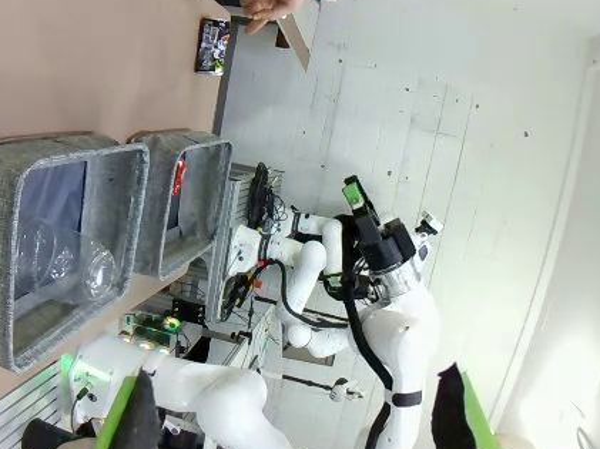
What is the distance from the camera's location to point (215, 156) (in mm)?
1018

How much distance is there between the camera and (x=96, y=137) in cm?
61.5

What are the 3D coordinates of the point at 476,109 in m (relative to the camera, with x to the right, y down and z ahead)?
(1.202, -0.786, 3.330)

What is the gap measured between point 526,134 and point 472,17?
871 mm

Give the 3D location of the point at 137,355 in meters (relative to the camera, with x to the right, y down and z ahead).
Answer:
(-0.330, 0.267, 0.999)

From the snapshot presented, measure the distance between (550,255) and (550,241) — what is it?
99mm

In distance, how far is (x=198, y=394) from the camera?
0.959 metres

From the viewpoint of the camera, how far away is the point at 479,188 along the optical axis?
11.245 feet

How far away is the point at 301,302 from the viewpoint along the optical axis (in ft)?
6.680

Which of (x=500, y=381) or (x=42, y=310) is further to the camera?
(x=500, y=381)

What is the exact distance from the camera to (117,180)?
0.678 meters

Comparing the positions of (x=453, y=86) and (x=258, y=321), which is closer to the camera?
(x=258, y=321)

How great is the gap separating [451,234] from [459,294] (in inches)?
17.53

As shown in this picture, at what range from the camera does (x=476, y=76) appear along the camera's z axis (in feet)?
10.779

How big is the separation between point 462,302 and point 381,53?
72.37 inches

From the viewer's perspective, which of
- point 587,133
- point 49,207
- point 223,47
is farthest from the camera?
point 587,133

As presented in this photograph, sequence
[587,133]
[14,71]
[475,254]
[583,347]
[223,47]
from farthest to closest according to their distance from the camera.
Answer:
[475,254] > [587,133] > [583,347] > [223,47] > [14,71]

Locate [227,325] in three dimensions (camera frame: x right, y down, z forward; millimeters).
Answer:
(-394, 551, 2771)

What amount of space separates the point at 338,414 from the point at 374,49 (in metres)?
2.736

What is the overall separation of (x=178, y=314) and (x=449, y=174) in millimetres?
2084

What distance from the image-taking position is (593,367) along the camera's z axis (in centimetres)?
248.1

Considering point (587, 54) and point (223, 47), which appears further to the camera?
point (587, 54)

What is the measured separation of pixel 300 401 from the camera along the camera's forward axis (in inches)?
154.47
